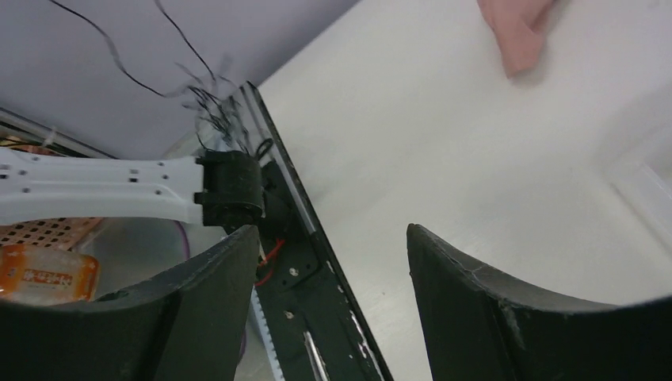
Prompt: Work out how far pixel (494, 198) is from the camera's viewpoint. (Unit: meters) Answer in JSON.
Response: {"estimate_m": 0.370}

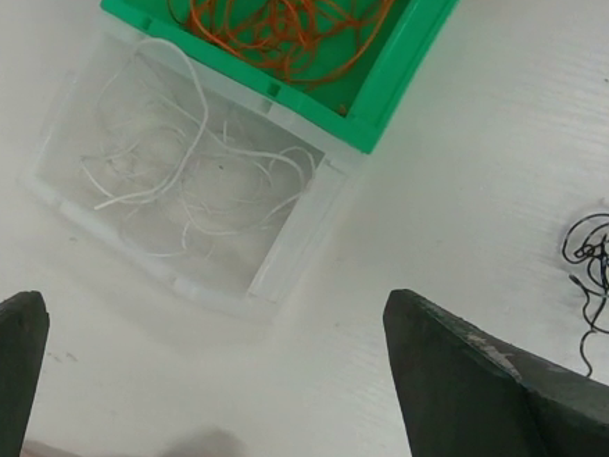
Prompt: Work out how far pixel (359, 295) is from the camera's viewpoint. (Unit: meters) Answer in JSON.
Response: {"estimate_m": 0.396}

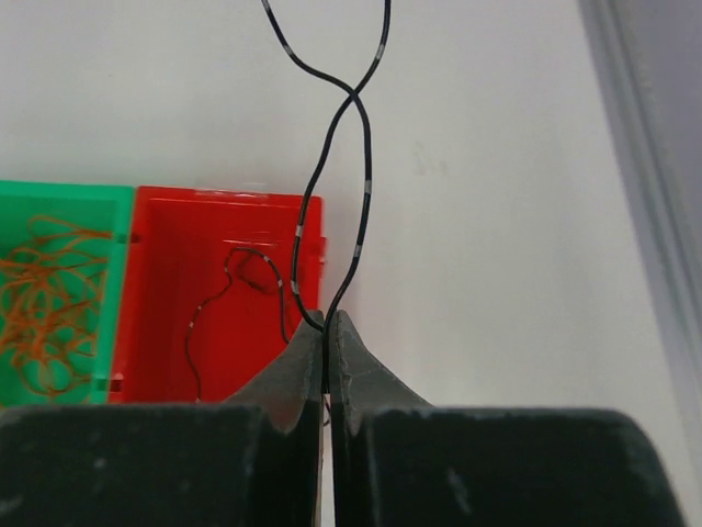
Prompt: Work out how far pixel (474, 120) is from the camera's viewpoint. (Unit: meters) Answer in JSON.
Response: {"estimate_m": 0.411}

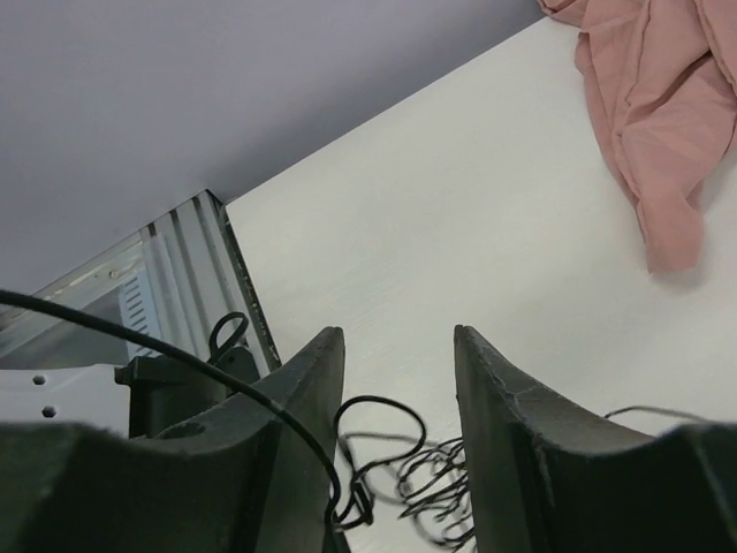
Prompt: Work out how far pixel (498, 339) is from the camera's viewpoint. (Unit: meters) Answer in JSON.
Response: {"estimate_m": 0.385}

